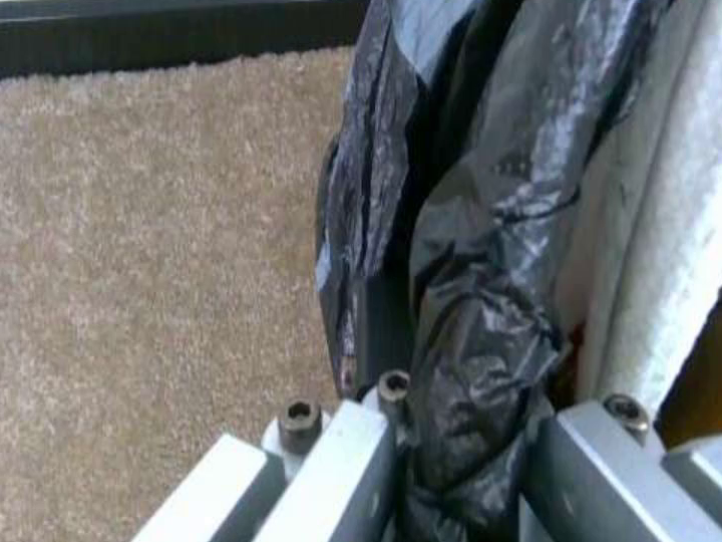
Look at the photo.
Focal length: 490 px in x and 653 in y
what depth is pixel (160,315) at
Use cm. 32.7
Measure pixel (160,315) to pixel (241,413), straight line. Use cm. 7.2
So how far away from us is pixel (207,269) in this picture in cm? 33.7
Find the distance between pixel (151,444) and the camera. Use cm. 31.2
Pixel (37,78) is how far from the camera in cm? 34.2
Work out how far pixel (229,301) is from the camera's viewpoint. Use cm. 33.5
